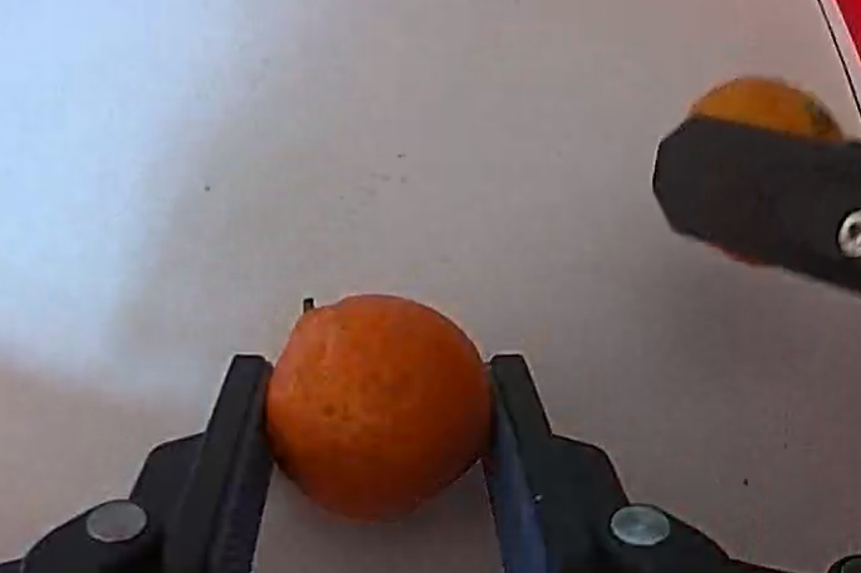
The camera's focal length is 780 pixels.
- Quick check: the orange @ (377, 415) wider than 2 centimeters? (Y/N)
- Y
- dist the orange @ (377, 415) to the red-rimmed white board @ (252, 29)?
- 11.3 centimeters
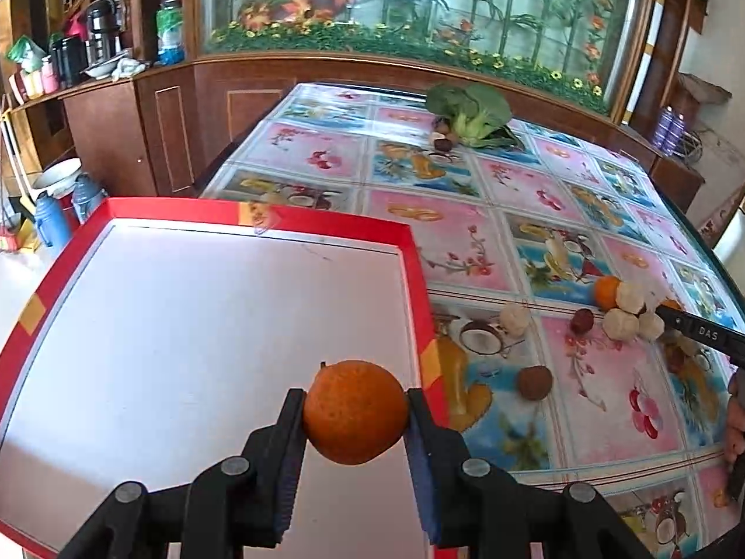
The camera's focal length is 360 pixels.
- dist the orange @ (355, 413) to the red-rimmed white board @ (167, 337)?
- 15.5 centimeters
